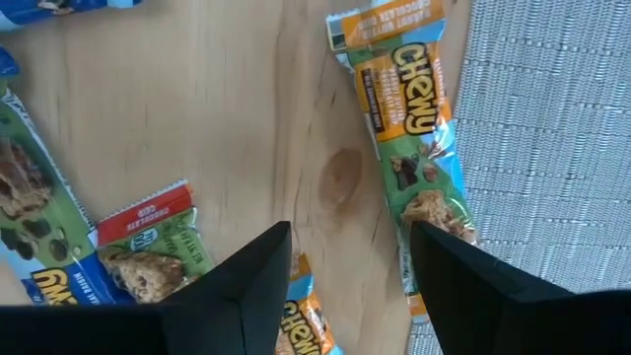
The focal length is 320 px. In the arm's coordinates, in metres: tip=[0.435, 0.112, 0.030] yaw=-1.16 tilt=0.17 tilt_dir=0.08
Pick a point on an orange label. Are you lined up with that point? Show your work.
Orange label: pixel (395, 18)
Going straight down, the gripper lands at: (340, 204)
Offset right in the picture ≈ 0.017 m
Offset up in the picture ≈ 0.073 m
Picture right, in the arm's axes = (cos(yaw), sin(yaw)) = (cos(-1.16), sin(-1.16)) = (0.399, -0.917)
Picture up, in the arm's axes = (-sin(yaw), cos(yaw)) = (0.917, 0.399)
Move = offset right · picture right + offset up · picture up = 0.017 · (0.399, -0.917) + 0.073 · (0.917, 0.399) = (0.074, 0.014) m
Goal = tip + move = (0.435, 0.112) + (0.074, 0.014) = (0.509, 0.126) m
Distance to move = √(0.074² + 0.014²) = 0.075 m
Lined up (within 0.02 m)? 0.075 ≥ 0.02, so no
